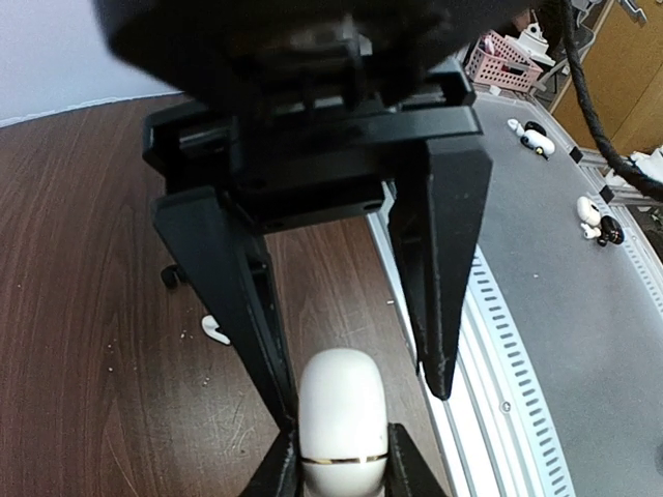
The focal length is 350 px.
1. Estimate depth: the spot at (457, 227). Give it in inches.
It's 3.6 inches away.
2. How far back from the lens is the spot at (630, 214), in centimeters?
About 53.9 centimeters from the camera.
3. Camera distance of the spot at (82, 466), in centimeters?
It's roughly 19.8 centimeters from the lens.
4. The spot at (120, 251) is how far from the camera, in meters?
0.318 meters or so.
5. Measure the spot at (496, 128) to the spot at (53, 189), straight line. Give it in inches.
Best guess: 28.9 inches.
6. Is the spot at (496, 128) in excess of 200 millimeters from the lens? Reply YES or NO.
YES
